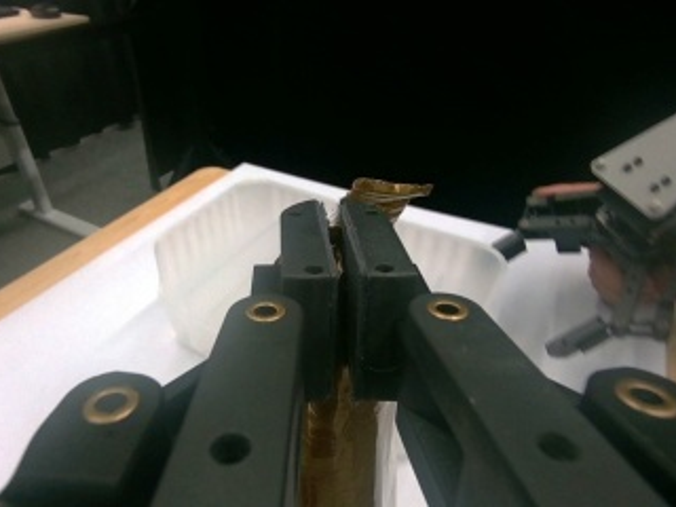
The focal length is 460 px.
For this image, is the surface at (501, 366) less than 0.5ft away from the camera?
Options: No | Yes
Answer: Yes
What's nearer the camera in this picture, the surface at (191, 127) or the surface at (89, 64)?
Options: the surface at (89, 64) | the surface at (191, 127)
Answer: the surface at (191, 127)
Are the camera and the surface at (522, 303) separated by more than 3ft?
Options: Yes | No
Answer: No
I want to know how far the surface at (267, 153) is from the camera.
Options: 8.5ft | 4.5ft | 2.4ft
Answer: 4.5ft
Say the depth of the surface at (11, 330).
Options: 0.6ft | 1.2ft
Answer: 1.2ft
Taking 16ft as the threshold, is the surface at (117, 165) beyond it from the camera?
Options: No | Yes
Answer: No
